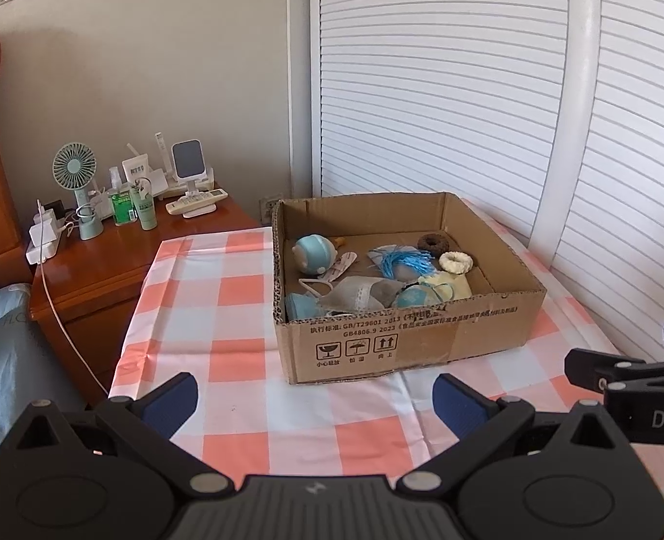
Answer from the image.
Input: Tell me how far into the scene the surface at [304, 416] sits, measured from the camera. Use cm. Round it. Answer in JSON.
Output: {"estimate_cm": 29}
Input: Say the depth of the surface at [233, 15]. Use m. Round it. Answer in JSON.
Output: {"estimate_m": 0.78}
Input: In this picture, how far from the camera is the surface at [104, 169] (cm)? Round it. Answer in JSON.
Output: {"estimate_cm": 80}
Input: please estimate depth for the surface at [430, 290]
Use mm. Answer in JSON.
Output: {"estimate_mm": 372}
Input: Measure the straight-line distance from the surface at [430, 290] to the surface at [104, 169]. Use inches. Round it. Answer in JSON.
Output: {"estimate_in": 34}
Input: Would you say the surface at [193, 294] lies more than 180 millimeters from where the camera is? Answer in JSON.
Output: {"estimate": true}
